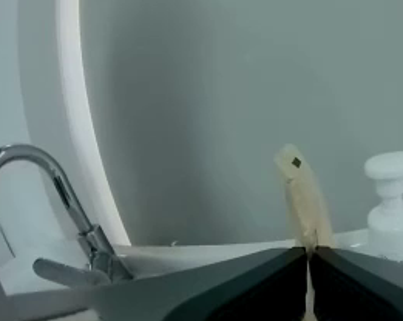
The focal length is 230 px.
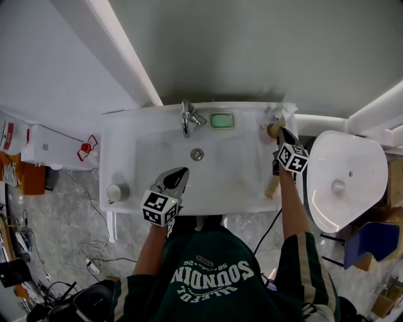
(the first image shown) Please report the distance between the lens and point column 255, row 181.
Approximately 0.438m.
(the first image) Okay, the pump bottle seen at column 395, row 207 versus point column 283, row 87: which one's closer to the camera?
The pump bottle seen at column 395, row 207.
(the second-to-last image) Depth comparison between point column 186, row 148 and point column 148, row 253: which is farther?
Point column 186, row 148.
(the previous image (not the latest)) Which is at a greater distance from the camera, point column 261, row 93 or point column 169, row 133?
Point column 169, row 133.
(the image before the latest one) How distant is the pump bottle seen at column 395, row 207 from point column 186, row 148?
Approximately 0.412m.
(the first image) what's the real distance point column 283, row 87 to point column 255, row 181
Approximately 0.183m.
